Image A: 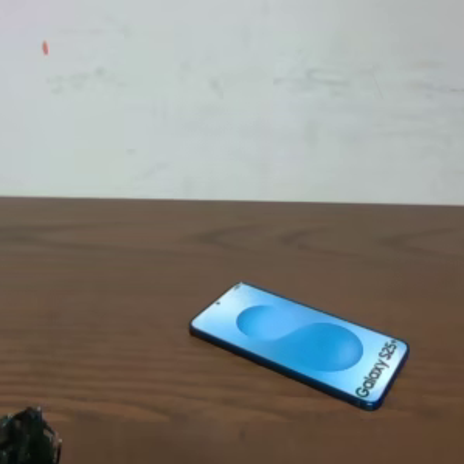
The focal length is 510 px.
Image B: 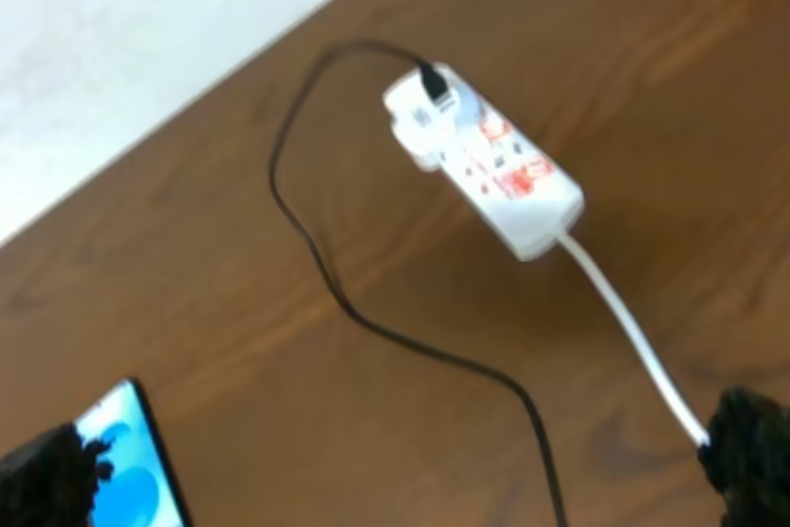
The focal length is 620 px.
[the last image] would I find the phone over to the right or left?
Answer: left
